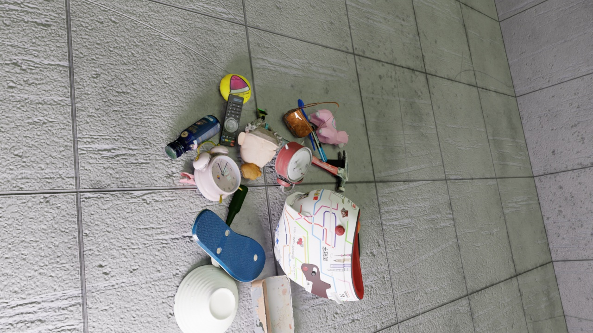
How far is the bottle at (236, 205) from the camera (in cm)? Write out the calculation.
Opposite edges: (243, 185), (227, 225)
Physical size ≈ 11.5 cm
Size in the image = √((243 − 227)² + (225 − 185)²) = 43 px
Focal length ≈ 430 px
Depth = focal length × physical size ÷ size in the image = 430 × 11.5 ÷ 43 = 115.0 cm
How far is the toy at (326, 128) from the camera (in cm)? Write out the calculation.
Opposite edges: (314, 112), (341, 147)
Physical size ≈ 14.9 cm
Size in the image = √((341 − 314)² + (147 − 112)²) = 44 px
Depth = focal length × physical size ÷ size in the image = 430 × 14.9 ÷ 44 = 145.6 cm
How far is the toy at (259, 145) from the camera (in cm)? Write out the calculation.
Opposite edges: (276, 133), (243, 177)
Physical size ≈ 15.4 cm
Size in the image = √((276 − 243)² + (177 − 133)²) = 55 px
Depth = focal length × physical size ÷ size in the image = 430 × 15.4 ÷ 55 = 120.4 cm
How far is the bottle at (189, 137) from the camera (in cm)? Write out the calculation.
Opposite edges: (167, 155), (217, 119)
Physical size ≈ 15.6 cm
Size in the image = √((217 − 167)² + (155 − 119)²) = 62 px
Depth = focal length × physical size ÷ size in the image = 430 × 15.6 ÷ 62 = 108.2 cm
